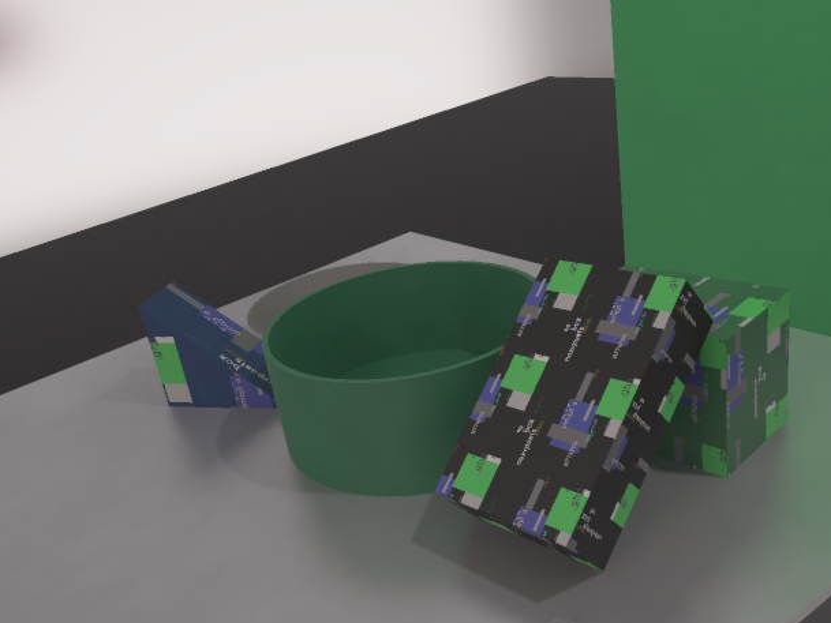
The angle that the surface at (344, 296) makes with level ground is 90 deg.
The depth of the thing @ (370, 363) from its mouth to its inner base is 2.4 inches.
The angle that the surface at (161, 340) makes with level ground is 90 deg.
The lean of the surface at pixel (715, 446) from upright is 0 deg.
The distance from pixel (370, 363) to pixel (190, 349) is 4.6 inches.
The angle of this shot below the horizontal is 23 deg.
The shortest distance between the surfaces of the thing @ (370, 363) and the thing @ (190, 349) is 0.3 inches.
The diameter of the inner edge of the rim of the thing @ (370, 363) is 6.0 inches.
